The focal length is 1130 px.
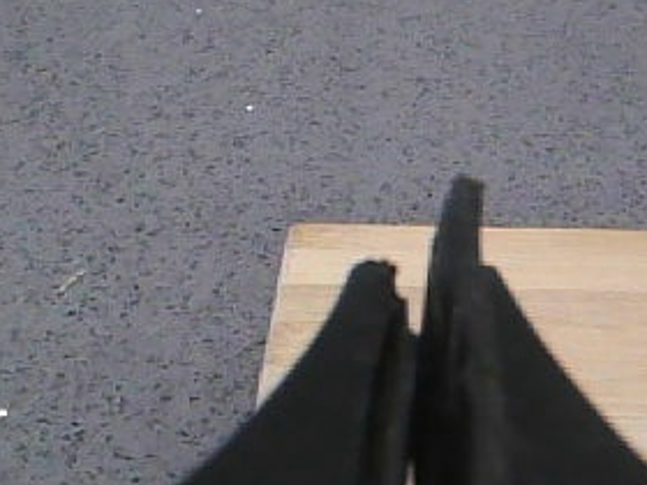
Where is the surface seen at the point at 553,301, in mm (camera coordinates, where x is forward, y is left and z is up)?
(382, -77, -20)

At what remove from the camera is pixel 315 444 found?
0.279ft

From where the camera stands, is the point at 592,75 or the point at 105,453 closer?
the point at 105,453

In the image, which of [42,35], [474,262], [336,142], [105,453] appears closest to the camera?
[474,262]

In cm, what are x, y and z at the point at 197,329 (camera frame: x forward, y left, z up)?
(40.3, 4.3, -2.9)

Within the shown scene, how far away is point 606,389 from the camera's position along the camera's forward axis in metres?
0.351

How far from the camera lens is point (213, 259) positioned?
0.433 meters

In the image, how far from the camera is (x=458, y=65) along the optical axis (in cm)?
54.7

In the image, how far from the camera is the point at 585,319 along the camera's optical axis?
37.4 cm

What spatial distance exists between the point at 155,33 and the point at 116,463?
0.918ft

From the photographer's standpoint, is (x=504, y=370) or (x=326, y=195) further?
(x=326, y=195)

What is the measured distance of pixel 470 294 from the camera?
11.0 cm

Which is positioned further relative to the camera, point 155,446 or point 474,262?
point 155,446

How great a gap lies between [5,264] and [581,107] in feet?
0.838

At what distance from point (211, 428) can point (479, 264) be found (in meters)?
0.261

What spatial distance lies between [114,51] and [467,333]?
1.597 ft

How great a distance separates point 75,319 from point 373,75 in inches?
7.86

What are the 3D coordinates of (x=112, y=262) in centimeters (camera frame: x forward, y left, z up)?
(43.4, 7.7, -0.6)

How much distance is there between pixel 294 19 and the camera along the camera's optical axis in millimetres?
588

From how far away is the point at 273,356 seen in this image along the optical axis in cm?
36.7

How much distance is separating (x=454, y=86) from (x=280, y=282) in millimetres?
178

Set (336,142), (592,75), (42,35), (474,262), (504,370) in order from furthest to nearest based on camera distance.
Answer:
1. (42,35)
2. (592,75)
3. (336,142)
4. (474,262)
5. (504,370)

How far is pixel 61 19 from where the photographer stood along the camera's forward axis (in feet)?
1.945
